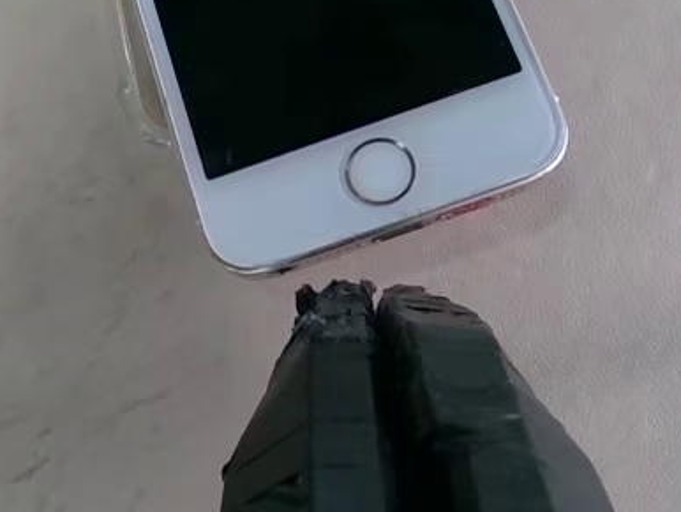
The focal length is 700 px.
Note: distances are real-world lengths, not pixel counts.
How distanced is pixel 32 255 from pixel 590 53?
0.107 m

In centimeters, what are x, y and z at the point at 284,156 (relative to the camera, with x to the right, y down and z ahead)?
(-0.9, -1.6, 11.1)

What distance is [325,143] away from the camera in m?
0.111

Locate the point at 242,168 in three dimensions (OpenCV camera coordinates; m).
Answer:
(-0.016, -0.014, 0.112)

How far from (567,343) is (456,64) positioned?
0.162ft

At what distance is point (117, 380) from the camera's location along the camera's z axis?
0.394ft

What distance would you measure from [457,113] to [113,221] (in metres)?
0.063

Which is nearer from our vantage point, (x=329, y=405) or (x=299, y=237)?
(x=329, y=405)

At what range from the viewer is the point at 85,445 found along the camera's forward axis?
11.8cm

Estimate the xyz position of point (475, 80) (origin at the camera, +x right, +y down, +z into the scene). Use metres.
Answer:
(0.022, -0.028, 0.113)

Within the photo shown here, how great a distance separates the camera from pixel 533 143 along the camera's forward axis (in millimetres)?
112

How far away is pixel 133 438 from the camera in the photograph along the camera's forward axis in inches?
4.66

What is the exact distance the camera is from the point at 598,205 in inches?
4.81

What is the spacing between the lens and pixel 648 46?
0.419 ft

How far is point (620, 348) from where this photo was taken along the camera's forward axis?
0.387 feet

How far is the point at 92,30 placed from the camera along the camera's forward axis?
0.423 ft

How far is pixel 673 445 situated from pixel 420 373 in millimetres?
67

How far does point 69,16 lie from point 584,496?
120 millimetres

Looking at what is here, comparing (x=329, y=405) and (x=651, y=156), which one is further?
(x=651, y=156)

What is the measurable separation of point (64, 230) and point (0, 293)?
0.64 inches

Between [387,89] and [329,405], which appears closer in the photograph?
[329,405]
